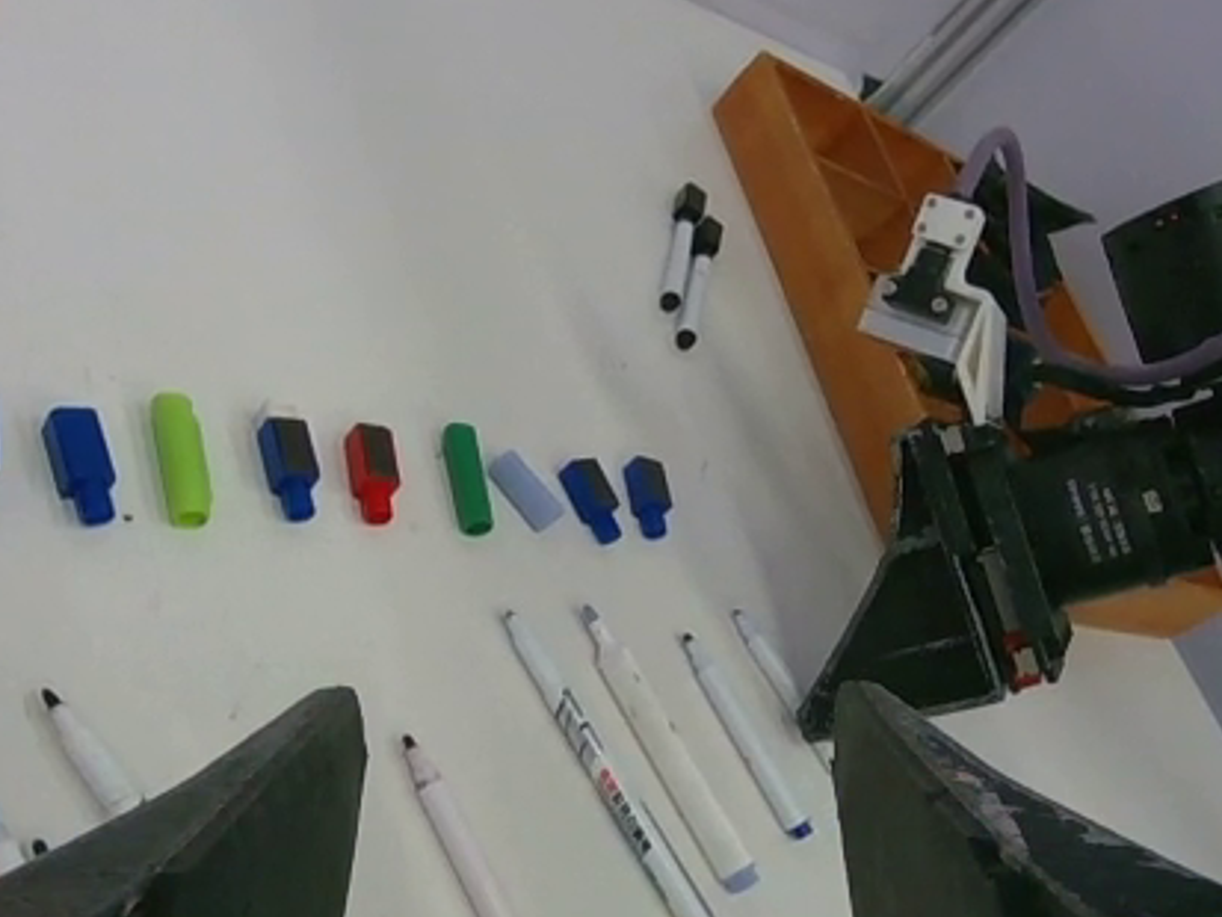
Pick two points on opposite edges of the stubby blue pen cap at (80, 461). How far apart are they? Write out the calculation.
True span ≈ 3.6 cm
Edge pixels: (63, 406), (100, 525)
Span in the image = sqrt((100 - 63)^2 + (525 - 406)^2) = 125 px
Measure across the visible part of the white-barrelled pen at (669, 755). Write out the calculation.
True span ≈ 11.2 cm
Edge pixels: (584, 608), (747, 889)
Span in the image = sqrt((747 - 584)^2 + (889 - 608)^2) = 325 px
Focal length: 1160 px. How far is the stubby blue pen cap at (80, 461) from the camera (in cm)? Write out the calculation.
Distance from the camera = focal length * true span / span in the image = 1160 * 3.6 / 125 = 33.4 cm
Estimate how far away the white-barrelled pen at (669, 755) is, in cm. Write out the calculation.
Distance from the camera = focal length * true span / span in the image = 1160 * 11.2 / 325 = 40.0 cm
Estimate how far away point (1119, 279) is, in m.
0.387
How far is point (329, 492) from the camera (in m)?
0.376
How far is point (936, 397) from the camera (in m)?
0.574
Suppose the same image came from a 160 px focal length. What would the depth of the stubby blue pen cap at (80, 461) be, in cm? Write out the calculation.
Distance from the camera = focal length * true span / span in the image = 160 * 3.6 / 125 = 4.6 cm
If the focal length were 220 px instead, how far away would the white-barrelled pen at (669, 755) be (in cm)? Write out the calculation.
Distance from the camera = focal length * true span / span in the image = 220 * 11.2 / 325 = 7.6 cm
